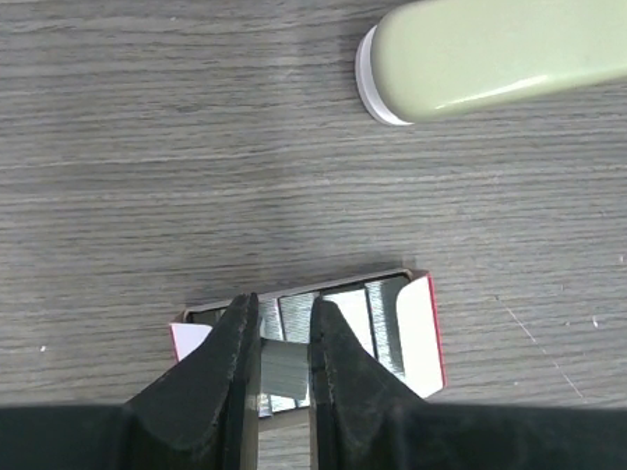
1. Going by depth from the camera, is pixel (518, 16) the nearer one relative to pixel (298, 188)? (yes/no)
yes
2. Going by depth from the camera, is pixel (243, 53) the nearer one relative to pixel (394, 27)? (yes/no)
no
3. Going by depth from the camera, is pixel (573, 336) the nearer one relative to pixel (412, 297)? (yes/no)
no
4. At what distance from the camera does pixel (236, 175) appear? Tell me briefly.
Pixel (236, 175) sits 17.7 centimetres from the camera.
